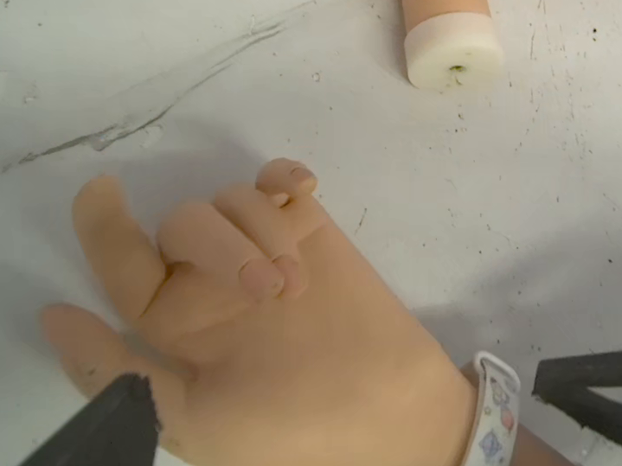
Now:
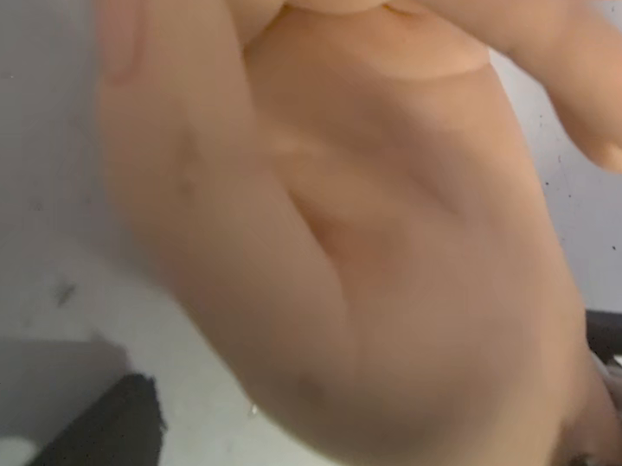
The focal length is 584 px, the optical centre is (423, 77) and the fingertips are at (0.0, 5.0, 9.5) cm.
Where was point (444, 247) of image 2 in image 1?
[264, 355]
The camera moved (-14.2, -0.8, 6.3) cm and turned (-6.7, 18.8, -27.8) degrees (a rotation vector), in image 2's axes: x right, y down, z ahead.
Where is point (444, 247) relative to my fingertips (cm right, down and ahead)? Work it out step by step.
In image 1: (264, 355)
Lens distortion: small
With the camera's turn undone = (264, 355) rotated by (6.7, -18.8, 27.8) degrees = (-73, 152)
Parallax in x = -73 - 444 = -517 px
Pixels from centre = -73 - 423 = -496 px
Depth = (focal length * move right - pixels from centre * move ahead) / parallax = (584 * (-14.2) - (-496) * 6.3) / (-517) = (-8292.8 - (-3124.8)) / (-517) = -5168 / (-517) = 10.0 cm
Right of the camera ~ 0.3 cm
Down from the camera ~ 2.7 cm
Offset = (right, down, depth) - fingertips = (0.3, 2.7, 10.0) - (0.0, 5.0, 9.5) = (0.3, -2.3, 0.5) cm
Is that point where the fingertips would close? no
